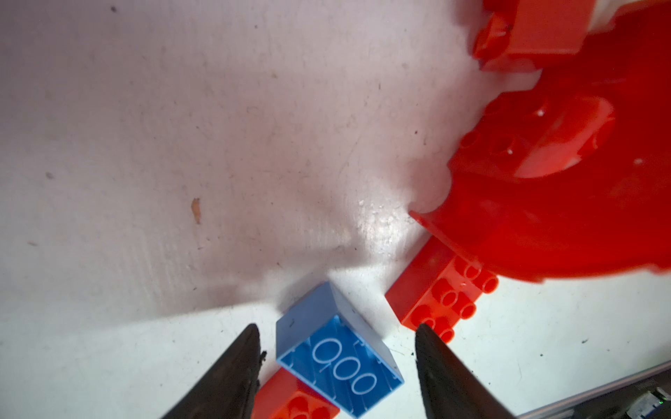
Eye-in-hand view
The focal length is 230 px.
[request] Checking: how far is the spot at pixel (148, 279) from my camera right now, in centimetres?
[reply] 9.5 cm
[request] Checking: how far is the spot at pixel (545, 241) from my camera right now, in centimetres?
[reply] 6.9 cm
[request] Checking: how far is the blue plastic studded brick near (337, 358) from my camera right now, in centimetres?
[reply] 9.8 cm
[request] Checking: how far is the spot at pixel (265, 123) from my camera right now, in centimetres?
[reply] 8.7 cm
